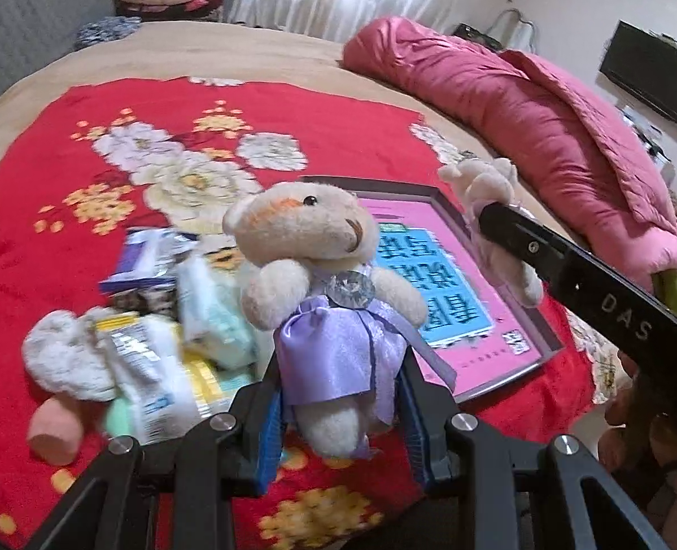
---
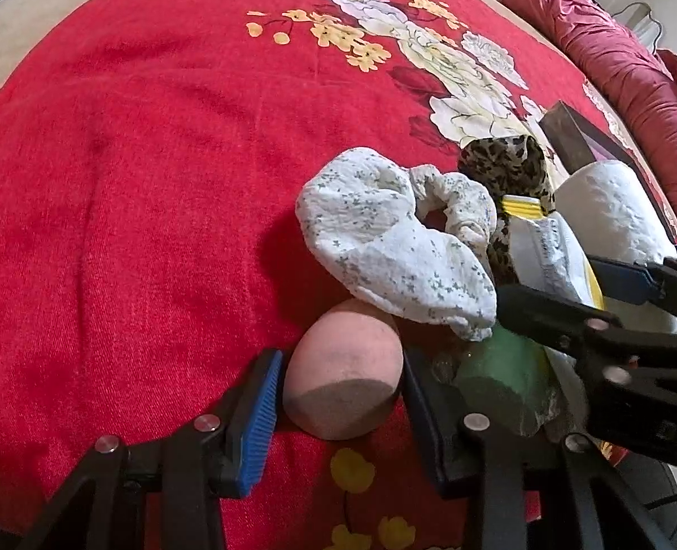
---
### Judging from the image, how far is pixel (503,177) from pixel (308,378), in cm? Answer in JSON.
{"answer_cm": 13}

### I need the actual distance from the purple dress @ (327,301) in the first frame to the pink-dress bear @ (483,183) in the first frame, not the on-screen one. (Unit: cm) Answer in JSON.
{"answer_cm": 11}

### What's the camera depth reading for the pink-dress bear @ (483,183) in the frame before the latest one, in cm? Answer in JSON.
{"answer_cm": 16}

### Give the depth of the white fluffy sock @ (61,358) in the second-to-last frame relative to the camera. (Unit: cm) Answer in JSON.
{"answer_cm": 17}

